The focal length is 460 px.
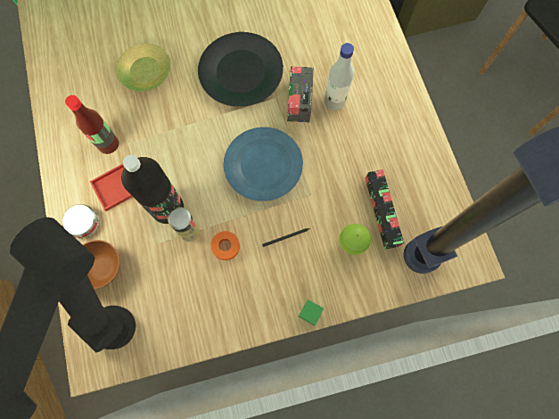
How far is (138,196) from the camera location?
0.954m

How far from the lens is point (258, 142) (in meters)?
1.229

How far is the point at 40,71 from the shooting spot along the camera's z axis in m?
1.299

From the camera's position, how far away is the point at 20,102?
2.245 meters

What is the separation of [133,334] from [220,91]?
68.2 cm

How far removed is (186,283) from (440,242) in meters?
0.600

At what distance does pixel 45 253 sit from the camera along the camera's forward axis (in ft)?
2.005

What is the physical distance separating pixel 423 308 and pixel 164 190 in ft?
4.532

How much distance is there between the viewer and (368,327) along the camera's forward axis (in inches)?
76.58

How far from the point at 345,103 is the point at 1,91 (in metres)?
1.899

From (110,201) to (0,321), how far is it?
3.160 feet

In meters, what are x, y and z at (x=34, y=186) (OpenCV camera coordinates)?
(-1.160, -0.108, 2.118)

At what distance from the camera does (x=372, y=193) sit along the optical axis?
1.168 metres

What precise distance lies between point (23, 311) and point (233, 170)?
0.670 meters

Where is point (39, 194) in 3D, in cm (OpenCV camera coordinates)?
(-112.8, -7.0, 210.7)

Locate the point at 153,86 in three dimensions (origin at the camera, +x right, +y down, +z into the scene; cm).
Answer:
(-35.1, -34.5, 126.7)

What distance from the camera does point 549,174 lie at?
0.523m

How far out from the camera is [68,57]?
51.67 inches
